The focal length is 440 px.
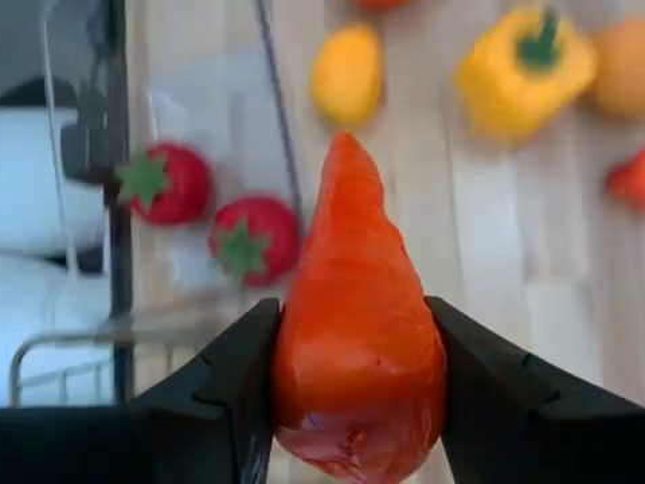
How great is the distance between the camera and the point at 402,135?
0.34m

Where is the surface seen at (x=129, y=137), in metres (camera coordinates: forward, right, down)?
(0.387, -0.174, -0.094)

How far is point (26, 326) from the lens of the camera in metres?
0.47

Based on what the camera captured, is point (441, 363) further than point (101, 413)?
Yes

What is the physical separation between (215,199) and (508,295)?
0.24 m

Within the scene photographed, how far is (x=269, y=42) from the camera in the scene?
0.37 meters

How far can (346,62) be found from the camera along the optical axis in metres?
0.31

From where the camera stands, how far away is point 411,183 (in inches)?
13.37

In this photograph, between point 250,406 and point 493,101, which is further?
point 493,101

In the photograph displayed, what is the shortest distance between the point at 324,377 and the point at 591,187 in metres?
0.31

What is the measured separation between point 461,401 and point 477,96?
0.24 meters

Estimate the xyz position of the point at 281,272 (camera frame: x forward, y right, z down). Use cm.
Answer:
(29.8, -2.8, 2.1)

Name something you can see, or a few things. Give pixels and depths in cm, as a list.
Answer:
- carrot [352,323]: 8.6 cm

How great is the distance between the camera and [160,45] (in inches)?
15.40

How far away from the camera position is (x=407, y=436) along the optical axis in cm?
8.3

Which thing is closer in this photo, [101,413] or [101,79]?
[101,413]

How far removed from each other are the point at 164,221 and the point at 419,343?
0.27 metres

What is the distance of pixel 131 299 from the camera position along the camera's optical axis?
0.37 metres
